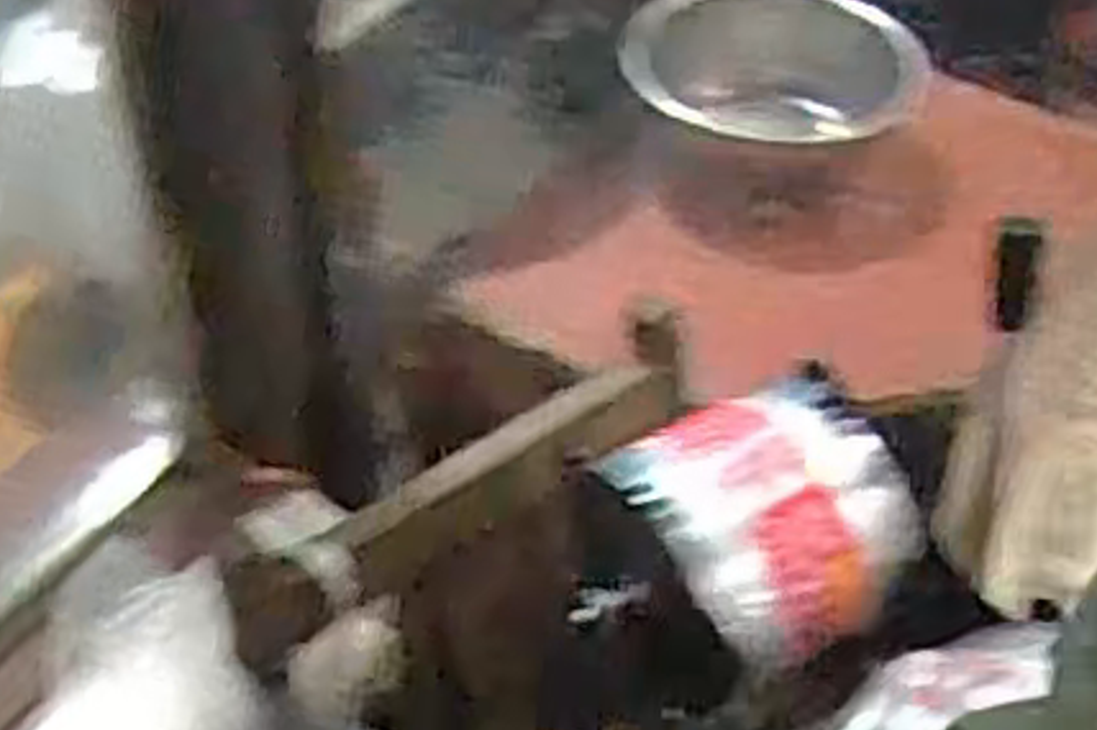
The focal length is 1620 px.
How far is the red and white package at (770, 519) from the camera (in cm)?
87.2
